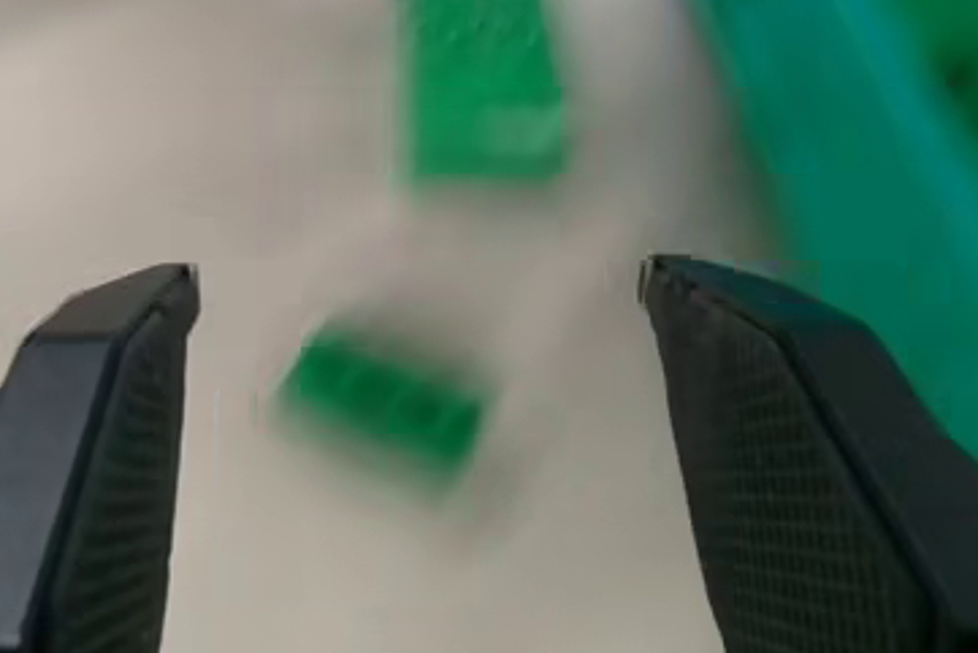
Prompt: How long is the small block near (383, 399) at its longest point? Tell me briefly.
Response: Looks like 3.2 cm.

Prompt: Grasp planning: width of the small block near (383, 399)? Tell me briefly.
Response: Approximately 1.5 cm.

